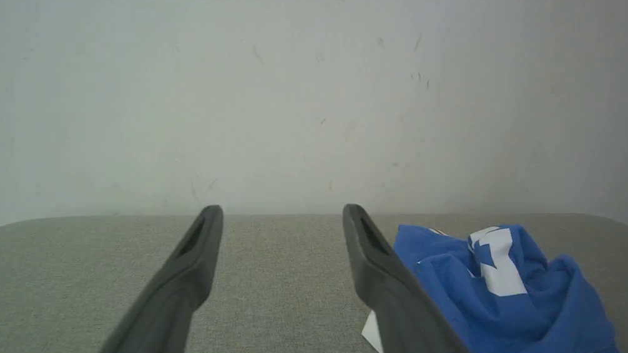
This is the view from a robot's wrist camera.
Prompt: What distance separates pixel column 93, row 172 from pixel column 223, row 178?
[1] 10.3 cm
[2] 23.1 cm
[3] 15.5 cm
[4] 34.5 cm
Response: [2]

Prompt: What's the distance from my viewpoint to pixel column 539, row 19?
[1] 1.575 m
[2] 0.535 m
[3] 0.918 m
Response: [2]

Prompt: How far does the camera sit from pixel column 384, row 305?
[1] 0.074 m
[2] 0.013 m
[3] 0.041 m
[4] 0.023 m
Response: [1]

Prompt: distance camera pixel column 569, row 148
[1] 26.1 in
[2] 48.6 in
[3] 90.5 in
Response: [1]

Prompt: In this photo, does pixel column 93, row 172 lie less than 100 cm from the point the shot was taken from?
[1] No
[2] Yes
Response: [2]

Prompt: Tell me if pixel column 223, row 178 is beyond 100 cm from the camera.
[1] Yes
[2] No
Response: [2]

